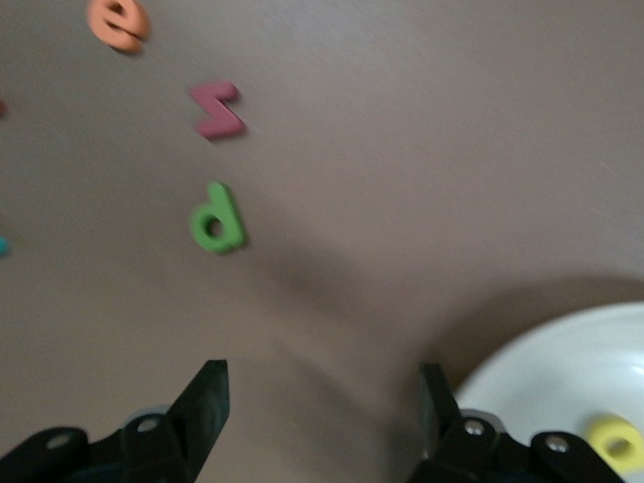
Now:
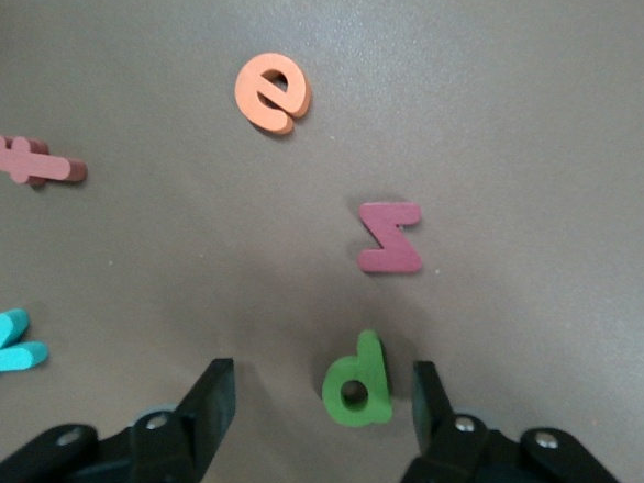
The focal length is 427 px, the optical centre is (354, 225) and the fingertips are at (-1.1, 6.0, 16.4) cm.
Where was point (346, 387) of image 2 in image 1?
[207, 223]
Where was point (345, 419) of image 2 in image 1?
[211, 246]
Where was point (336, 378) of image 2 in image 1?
[197, 218]
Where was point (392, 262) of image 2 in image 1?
[221, 127]
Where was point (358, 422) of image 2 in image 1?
[220, 246]
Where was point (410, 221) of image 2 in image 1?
[227, 94]
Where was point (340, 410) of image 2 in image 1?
[205, 240]
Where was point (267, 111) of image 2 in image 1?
[114, 32]
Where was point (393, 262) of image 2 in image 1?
[222, 127]
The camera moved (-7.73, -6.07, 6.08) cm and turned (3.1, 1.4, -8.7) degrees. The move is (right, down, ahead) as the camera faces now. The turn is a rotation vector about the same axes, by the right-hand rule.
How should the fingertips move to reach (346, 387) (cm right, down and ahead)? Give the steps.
Match in image 1: (207, 223)
Lens distortion: small
Without the rotation = (207, 223) rotated by (-3.1, -1.4, 8.7) degrees = (196, 223)
Shift in y = 223 − 387 = -164 px
Pixels from centre = 223 − 225 = -2 px
Depth = (focal length × move down − pixels from centre × move ahead) ÷ shift = (427 × (-6.07) − (-2) × 6.08) ÷ (-164) = (-2591.89 − (-12.16)) ÷ (-164) = -2579.73 ÷ (-164) = 15.7 cm
Right of the camera = (x − centre x) × depth ÷ focal length = (346 − 354) × 15.7 ÷ 427 = -0.3 cm
Down from the camera = (y − centre y) × depth ÷ focal length = (387 − 225) × 15.7 ÷ 427 = 6.0 cm
From the fingertips = (right, down, depth) − fingertips = (-0.3, 6.0, 15.7) − (-1.1, 6.0, 16.4) = (0.8, 0.0, -0.7) cm
Between the fingers? yes
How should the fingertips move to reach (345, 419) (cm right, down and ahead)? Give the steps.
Match in image 1: (211, 246)
Lens distortion: small
Without the rotation = (211, 246) rotated by (-3.1, -1.4, 8.7) degrees = (196, 246)
Shift in y = 246 − 419 = -173 px
Pixels from centre = 246 − 225 = 21 px
Depth = (focal length × move down − pixels from centre × move ahead) ÷ shift = (427 × (-6.07) − 21 × 6.08) ÷ (-173) = (-2591.89 − 127.68) ÷ (-173) = -2719.57 ÷ (-173) = 15.7 cm
Right of the camera = (x − centre x) × depth ÷ focal length = (345 − 354) × 15.7 ÷ 427 = -0.3 cm
Down from the camera = (y − centre y) × depth ÷ focal length = (419 − 225) × 15.7 ÷ 427 = 7.1 cm
From the fingertips = (right, down, depth) − fingertips = (-0.3, 7.1, 15.7) − (-1.1, 6.0, 16.4) = (0.8, 1.1, -0.7) cm
Between the fingers? maybe
